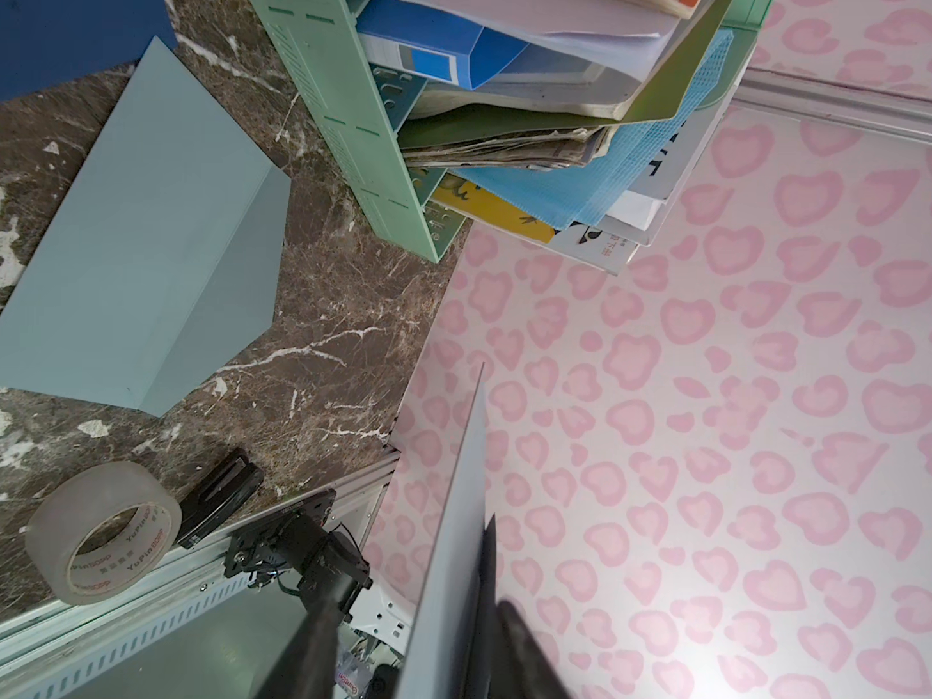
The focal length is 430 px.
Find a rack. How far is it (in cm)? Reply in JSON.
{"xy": [359, 98], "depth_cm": 30.6}
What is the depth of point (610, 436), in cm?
72.7
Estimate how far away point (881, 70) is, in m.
0.492
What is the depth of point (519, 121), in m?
0.303
